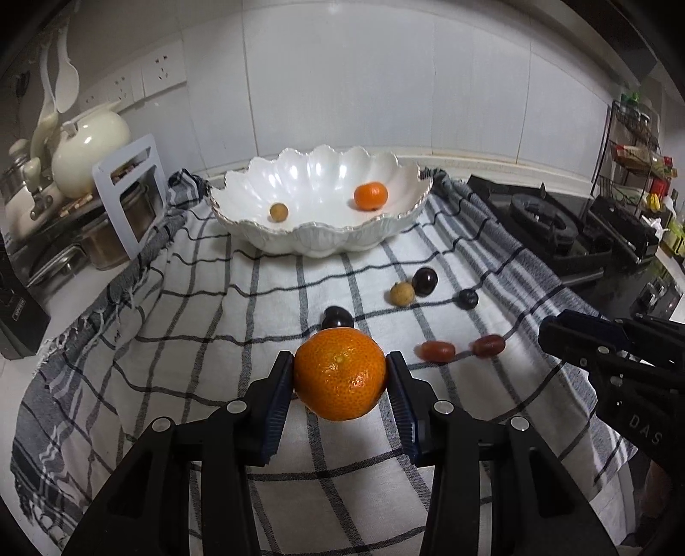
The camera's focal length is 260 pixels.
Out of the spot at <290, 346> and the spot at <185, 249>, closest to the camera is the spot at <290, 346>.
The distance from the spot at <420, 309> to the spot at <542, 374> is 13.6 centimeters.
The distance separating the spot at <185, 249> and the spot at <290, 346> is roughly 23.2 centimeters.
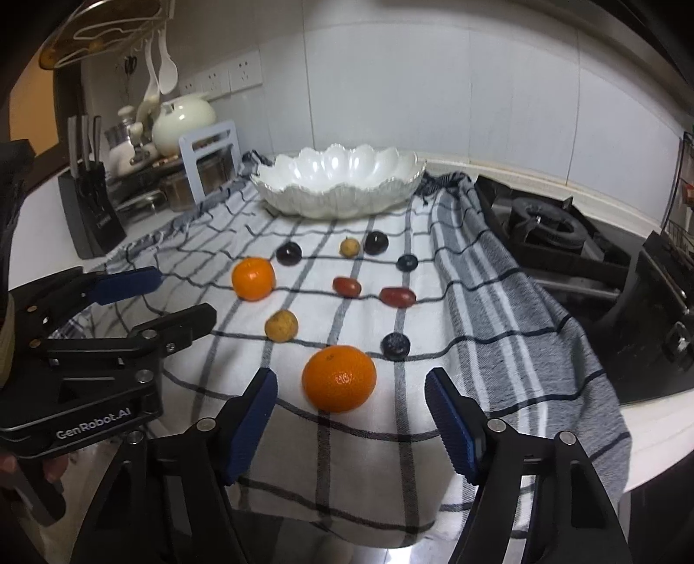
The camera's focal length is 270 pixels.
Out of the spot at <206, 186> and the spot at <382, 316>, closest to the camera is the spot at <382, 316>.
The distance from the spot at <410, 384> to the spot at <425, 355> is 2.8 centimeters.
The distance separating the spot at <323, 251> and the spot at <151, 297> is roughly 23.2 centimeters.
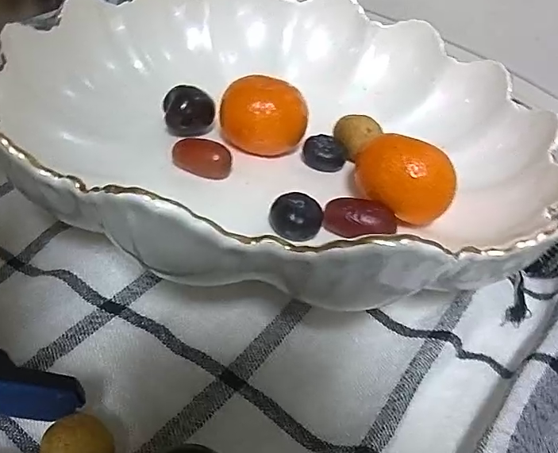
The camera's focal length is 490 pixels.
Out of the spot at <174, 128> and the spot at <190, 235>, closest to the camera is the spot at <190, 235>.
The distance from the spot at <205, 435> to the spot at <426, 377> is 8.2 centimeters.
The distance separating the spot at <174, 128> and the spot at <528, 159> is roughly 18.3 centimeters.
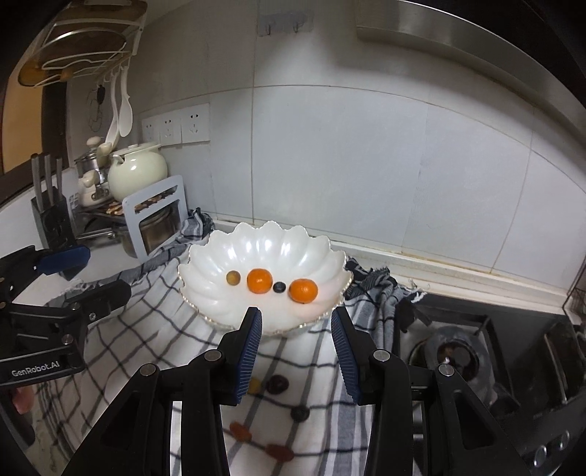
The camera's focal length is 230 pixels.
Out of the spot at <199, 298> and the spot at <216, 119>, closest to the camera is the spot at <199, 298>.
The distance from the spot at <216, 119> to the spot at <113, 165> is 26.1 centimeters.
The distance separating the spot at <199, 298> and the spot at <294, 314> is roughly 15.4 centimeters.
